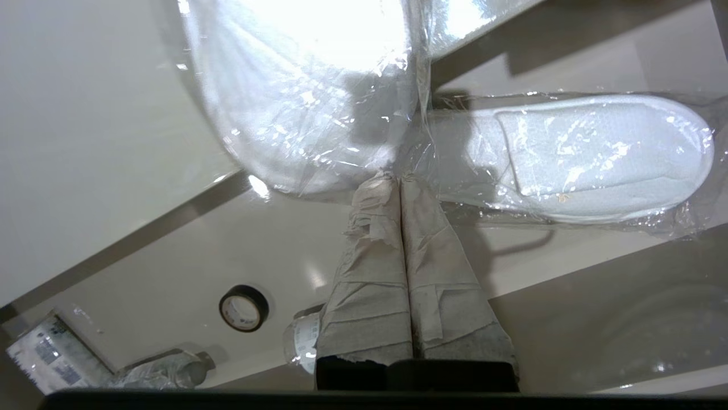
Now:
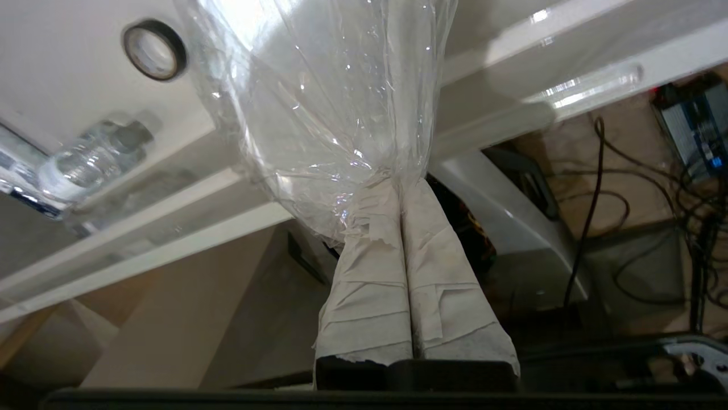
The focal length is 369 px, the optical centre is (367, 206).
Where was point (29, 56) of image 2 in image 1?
[135, 297]
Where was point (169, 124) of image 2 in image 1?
[236, 357]
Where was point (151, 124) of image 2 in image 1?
[217, 356]
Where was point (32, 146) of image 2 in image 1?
[100, 361]
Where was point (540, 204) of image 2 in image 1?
out of view
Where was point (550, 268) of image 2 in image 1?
out of view
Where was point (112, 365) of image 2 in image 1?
out of view
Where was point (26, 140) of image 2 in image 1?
[97, 355]
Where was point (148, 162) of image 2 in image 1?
[202, 386]
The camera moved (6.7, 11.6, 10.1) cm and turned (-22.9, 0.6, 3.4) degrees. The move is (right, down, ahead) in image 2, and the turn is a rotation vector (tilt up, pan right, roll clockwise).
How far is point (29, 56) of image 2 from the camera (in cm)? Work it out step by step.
In image 1: (135, 297)
Lens distortion: small
With the camera's turn undone = (135, 297) rotated by (22.9, -0.6, -3.4) degrees = (137, 161)
Shift in x = 137 − 29 = 108 px
Pixels from centre = 137 − 367 = -230 px
Depth = (focal length × move right − pixels from centre × move ahead) ÷ shift = (369 × 6.7 − (-230) × 10.1) ÷ 108 = (2472.3 − (-2323)) ÷ 108 = 4795.3 ÷ 108 = 44.4 cm
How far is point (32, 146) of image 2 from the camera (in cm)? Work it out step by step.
In image 1: (100, 361)
Lens distortion: small
With the camera's turn undone = (100, 361) rotated by (22.9, -0.6, -3.4) degrees = (122, 220)
Shift in x = 122 − 32 = 90 px
Pixels from centre = 122 − 367 = -245 px
Depth = (focal length × move right − pixels from centre × move ahead) ÷ shift = (369 × 6.7 − (-245) × 10.1) ÷ 90 = (2472.3 − (-2474.5)) ÷ 90 = 4946.8 ÷ 90 = 55.0 cm
